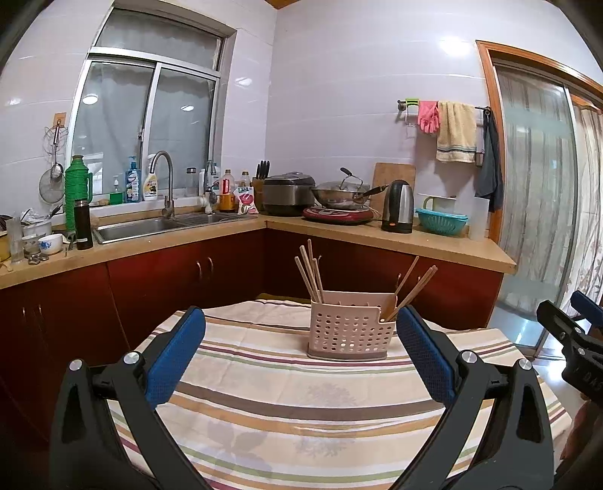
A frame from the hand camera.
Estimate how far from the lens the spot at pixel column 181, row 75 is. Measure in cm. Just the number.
121
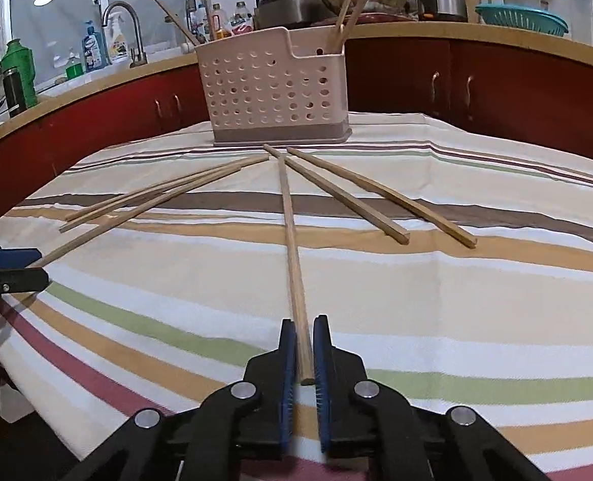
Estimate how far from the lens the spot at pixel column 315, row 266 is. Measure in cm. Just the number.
17
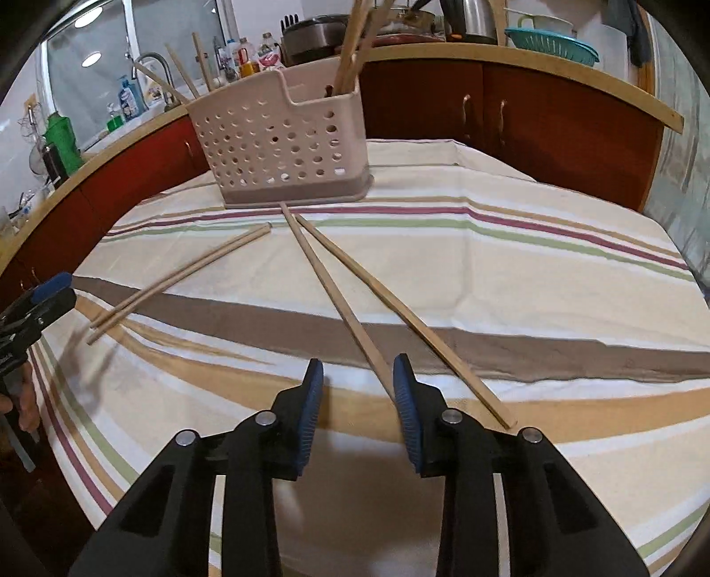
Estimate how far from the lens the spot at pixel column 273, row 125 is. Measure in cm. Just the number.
20
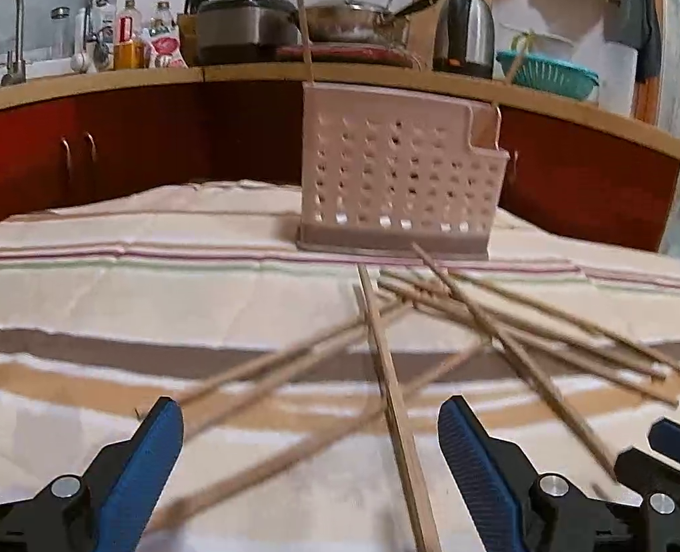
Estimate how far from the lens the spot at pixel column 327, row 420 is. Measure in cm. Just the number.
19
